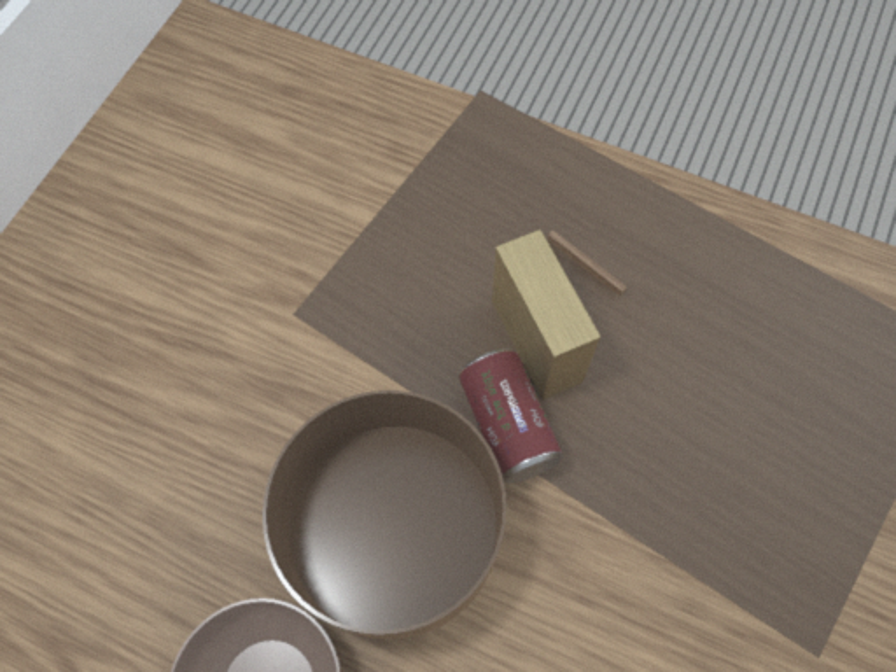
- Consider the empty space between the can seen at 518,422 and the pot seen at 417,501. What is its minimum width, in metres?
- 0.007m
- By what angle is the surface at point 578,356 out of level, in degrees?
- 89 degrees
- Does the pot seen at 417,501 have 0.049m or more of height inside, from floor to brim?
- yes
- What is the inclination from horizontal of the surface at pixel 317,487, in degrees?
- 0 degrees
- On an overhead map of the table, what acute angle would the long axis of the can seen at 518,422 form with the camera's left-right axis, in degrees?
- 69 degrees
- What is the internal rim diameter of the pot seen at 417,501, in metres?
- 0.209m
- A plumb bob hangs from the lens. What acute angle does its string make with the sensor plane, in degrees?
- 66 degrees
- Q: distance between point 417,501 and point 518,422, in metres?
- 0.133m
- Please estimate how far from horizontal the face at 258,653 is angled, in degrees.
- 2 degrees
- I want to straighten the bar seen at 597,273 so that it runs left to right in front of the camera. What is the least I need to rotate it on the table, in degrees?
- 43 degrees
